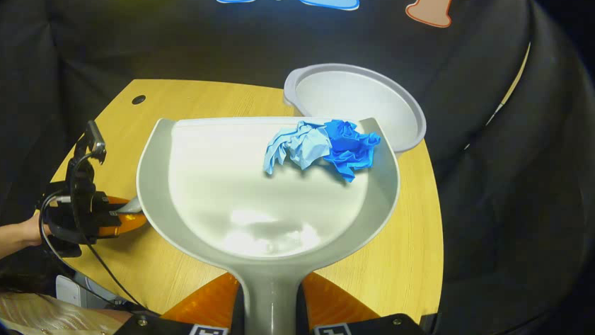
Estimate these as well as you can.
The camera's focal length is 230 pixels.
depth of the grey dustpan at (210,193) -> 6.6 inches
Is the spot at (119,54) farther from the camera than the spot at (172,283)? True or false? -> true
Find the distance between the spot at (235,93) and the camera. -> 20.7 inches
